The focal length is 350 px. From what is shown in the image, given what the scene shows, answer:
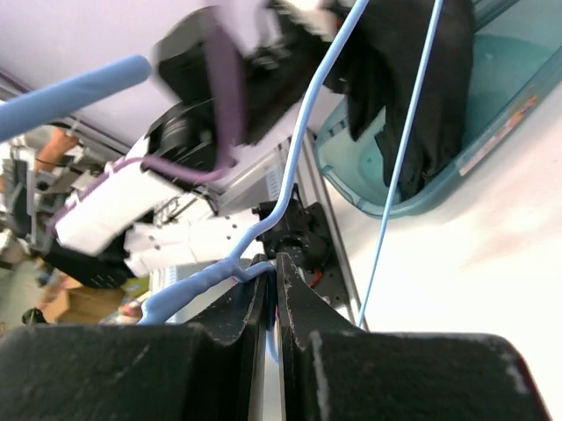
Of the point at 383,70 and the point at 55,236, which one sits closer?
the point at 383,70

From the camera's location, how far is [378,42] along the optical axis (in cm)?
31.2

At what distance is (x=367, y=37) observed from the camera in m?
0.31

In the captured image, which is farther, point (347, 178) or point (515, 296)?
point (347, 178)

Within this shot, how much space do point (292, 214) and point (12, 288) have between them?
14.766ft

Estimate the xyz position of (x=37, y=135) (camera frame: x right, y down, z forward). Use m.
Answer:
(-0.472, -0.151, 0.659)

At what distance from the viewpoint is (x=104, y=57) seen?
0.58 meters

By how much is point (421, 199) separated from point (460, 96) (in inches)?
5.04

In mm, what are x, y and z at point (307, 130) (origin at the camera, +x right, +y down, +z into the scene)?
(59, -184, 759)

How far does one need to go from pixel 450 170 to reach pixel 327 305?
390 mm

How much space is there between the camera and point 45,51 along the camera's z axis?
22.02 inches

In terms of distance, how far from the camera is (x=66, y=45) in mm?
555

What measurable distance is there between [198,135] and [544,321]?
406 millimetres

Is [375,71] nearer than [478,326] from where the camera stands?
Yes

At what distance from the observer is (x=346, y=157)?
0.64 metres

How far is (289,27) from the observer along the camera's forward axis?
1.001 ft

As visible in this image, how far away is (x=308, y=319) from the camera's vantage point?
8.0cm
